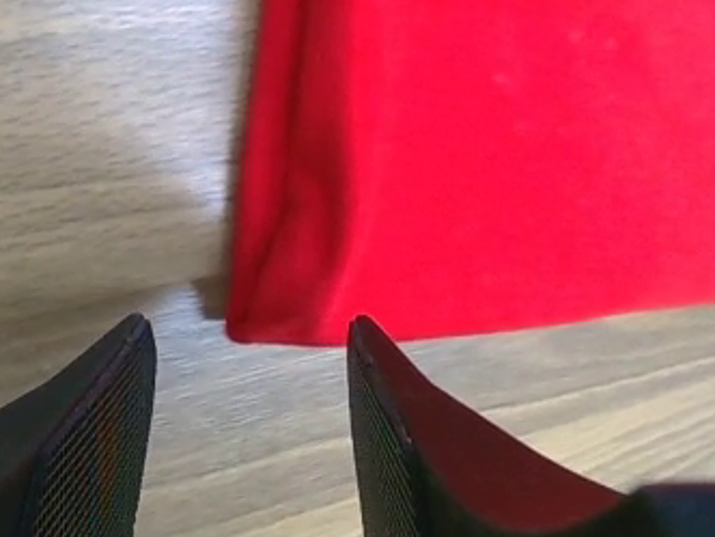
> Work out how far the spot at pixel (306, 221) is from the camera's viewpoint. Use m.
~0.163 metres
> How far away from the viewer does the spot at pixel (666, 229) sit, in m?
~0.213 metres
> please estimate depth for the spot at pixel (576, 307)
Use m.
~0.208 metres
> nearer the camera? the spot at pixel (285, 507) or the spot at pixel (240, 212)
the spot at pixel (240, 212)
